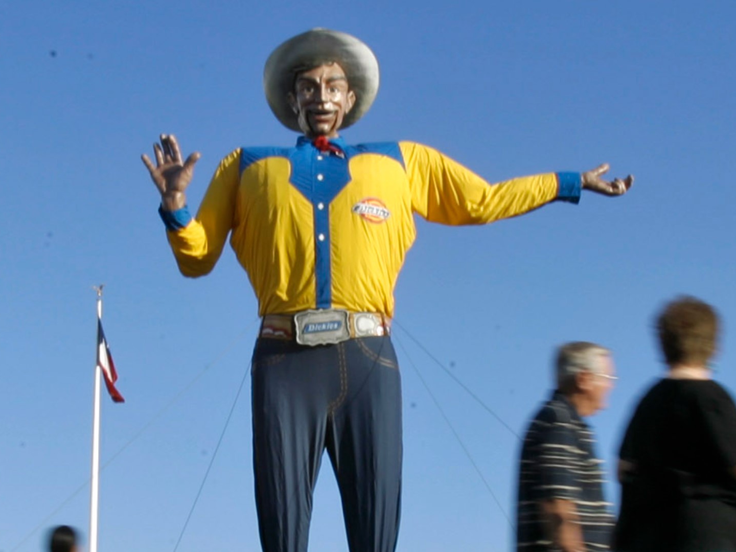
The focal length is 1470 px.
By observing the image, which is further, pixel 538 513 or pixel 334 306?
pixel 334 306

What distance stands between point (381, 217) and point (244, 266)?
735mm

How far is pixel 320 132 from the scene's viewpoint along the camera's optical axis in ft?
24.3

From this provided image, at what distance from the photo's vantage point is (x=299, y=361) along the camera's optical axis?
22.3 ft

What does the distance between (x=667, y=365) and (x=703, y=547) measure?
24.8 inches

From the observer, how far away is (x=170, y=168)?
6.76 meters

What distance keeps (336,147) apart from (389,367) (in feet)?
3.84

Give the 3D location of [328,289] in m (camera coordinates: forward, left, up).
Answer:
(6.86, 0.19, -0.06)

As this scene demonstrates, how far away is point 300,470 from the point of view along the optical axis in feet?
22.1

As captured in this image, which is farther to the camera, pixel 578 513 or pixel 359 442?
pixel 359 442

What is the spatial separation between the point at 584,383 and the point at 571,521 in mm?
578

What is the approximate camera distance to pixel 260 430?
6796 mm

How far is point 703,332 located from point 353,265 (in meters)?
2.28

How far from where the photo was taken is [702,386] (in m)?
4.90

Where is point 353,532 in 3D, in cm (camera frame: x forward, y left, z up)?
(672, 7, -117)

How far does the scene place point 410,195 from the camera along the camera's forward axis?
7342 mm

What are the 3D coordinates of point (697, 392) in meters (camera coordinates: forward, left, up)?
(4.86, -1.08, -0.38)

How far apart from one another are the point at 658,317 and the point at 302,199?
7.88ft

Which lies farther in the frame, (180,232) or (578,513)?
(180,232)

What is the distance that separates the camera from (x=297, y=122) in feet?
25.4

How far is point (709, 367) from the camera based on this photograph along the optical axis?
5058mm
